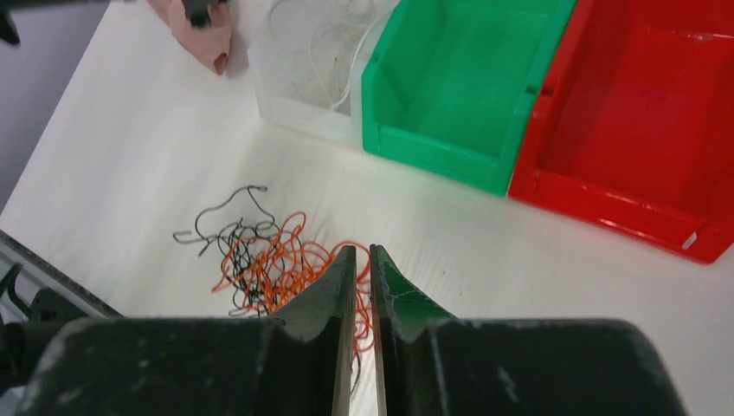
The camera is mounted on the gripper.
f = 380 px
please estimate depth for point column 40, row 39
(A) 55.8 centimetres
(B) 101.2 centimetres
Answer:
(A)
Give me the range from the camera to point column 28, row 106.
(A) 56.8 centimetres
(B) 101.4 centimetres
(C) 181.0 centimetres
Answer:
(A)
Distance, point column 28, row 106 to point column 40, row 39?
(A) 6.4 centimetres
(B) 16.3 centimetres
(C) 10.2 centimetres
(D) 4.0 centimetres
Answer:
(C)
